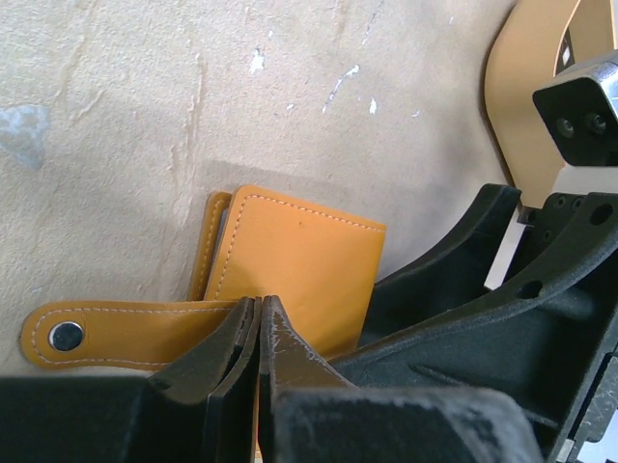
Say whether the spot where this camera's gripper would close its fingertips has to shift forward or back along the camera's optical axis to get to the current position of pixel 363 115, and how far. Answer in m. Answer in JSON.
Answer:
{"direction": "forward", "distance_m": 0.055}

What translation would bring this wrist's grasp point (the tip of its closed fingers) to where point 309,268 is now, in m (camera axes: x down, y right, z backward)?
(-0.012, 0.017, -0.014)

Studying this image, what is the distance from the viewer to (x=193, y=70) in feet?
0.46

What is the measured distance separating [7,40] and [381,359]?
5.79 inches

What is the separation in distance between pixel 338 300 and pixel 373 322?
0.04m

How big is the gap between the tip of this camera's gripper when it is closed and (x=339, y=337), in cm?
4.6

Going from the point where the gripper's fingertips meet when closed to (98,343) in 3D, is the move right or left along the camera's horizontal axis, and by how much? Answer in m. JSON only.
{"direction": "left", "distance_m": 0.050}

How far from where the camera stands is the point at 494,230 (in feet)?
0.66

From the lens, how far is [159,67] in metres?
0.13

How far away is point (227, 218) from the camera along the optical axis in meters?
0.14

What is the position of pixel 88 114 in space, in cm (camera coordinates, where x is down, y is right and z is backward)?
(-3.5, -6.6, -12.0)

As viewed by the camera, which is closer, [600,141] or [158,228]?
[158,228]

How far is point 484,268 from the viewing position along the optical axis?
203mm

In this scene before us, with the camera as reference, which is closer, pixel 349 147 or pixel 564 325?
pixel 564 325

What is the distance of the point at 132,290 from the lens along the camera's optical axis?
0.458 feet

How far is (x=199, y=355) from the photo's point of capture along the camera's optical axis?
0.09 meters

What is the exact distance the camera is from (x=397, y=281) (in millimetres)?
199

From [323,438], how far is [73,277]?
121 millimetres

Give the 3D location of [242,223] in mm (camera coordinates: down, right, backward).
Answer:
(-3, -23, -145)

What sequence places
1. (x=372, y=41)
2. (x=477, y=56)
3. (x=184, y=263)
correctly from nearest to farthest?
(x=184, y=263)
(x=372, y=41)
(x=477, y=56)

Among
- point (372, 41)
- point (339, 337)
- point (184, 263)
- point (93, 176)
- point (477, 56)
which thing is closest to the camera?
point (93, 176)

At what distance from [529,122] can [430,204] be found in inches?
3.12

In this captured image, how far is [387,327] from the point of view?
20.3 centimetres

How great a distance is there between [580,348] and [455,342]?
0.123 ft

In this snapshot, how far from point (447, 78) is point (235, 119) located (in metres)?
0.15

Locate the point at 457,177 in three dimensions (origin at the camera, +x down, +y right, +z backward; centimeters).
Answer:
(-3.5, 9.5, -27.5)

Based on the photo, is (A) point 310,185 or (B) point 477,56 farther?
(B) point 477,56
